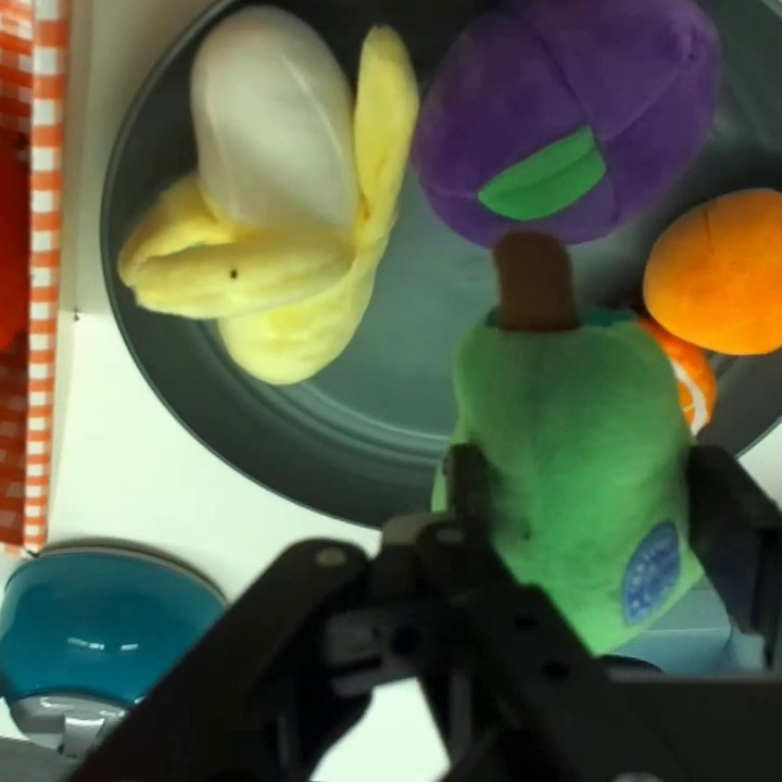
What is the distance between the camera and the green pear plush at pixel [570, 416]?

15.4 centimeters.

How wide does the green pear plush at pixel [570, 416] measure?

4.0 centimeters.

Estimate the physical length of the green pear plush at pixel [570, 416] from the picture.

8.8 centimeters.

